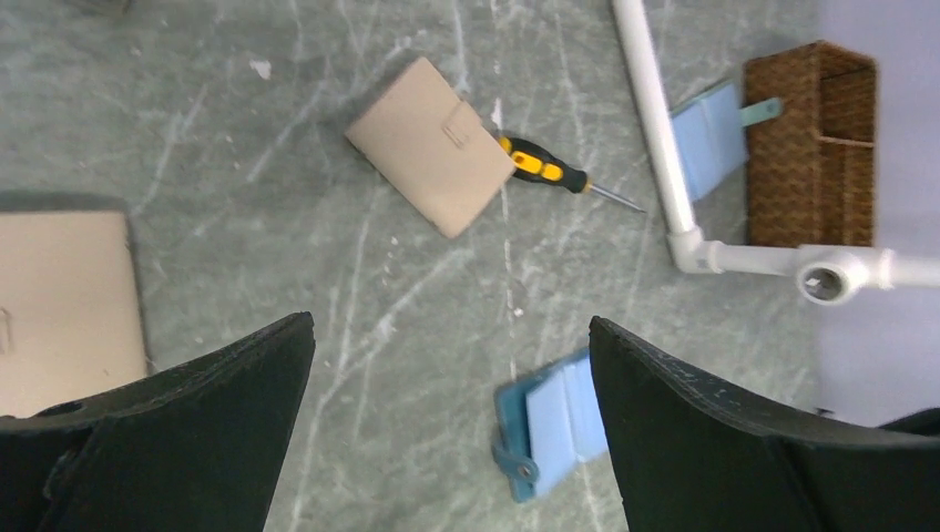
What forward distance along the approach axis separates the fingertips from the screwdriver near 543,169?
8.7 in

State the lateral offset of the screwdriver near 543,169 with respect to the gripper tips.
Right: 2.5 in

